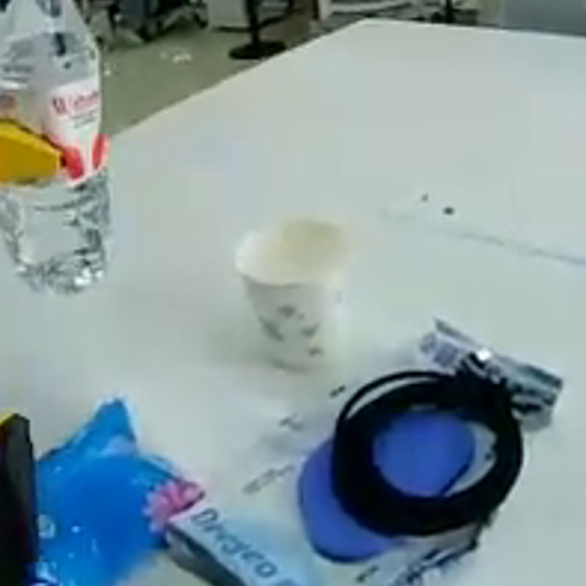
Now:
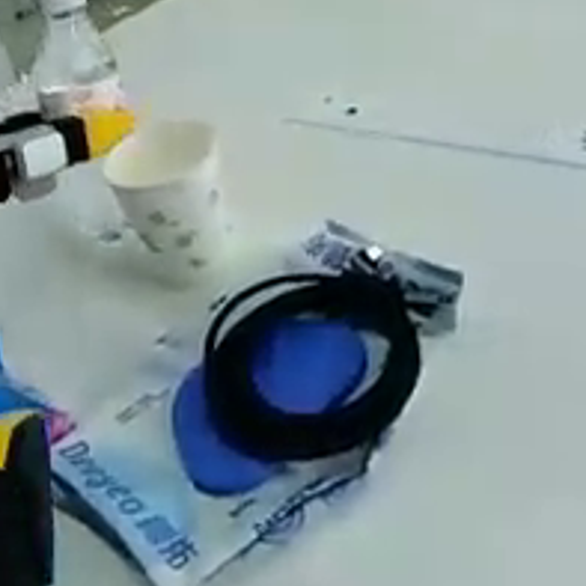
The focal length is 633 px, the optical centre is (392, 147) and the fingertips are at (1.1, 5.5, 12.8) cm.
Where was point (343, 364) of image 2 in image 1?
[454, 452]
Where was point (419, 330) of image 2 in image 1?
[521, 425]
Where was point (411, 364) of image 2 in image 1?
[515, 455]
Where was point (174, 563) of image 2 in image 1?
out of view
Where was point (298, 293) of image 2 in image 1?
[415, 386]
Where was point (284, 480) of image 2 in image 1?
[402, 551]
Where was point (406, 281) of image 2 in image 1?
[512, 383]
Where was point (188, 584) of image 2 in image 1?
out of view
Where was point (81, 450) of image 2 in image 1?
[211, 517]
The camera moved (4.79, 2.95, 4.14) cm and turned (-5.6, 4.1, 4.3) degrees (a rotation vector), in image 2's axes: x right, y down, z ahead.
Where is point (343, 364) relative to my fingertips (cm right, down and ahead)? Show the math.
In image 1: (454, 452)
Lens distortion: too large to triangulate
Depth ≈ 29.7 cm
Right of the camera ≈ -2.4 cm
Down from the camera ≈ 10.7 cm
Offset = (right, down, depth) - fingertips = (-2.4, 10.7, 29.7) - (1.1, 5.5, 12.8) = (-3.5, 5.2, 16.9) cm
Between the fingers? no
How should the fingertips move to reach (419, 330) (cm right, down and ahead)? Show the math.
In image 1: (521, 425)
Lens distortion: too large to triangulate
Depth ≈ 32.1 cm
Right of the camera ≈ 1.4 cm
Down from the camera ≈ 9.6 cm
Offset = (right, down, depth) - fingertips = (1.4, 9.6, 32.1) - (1.1, 5.5, 12.8) = (0.3, 4.1, 19.3) cm
Between the fingers? no
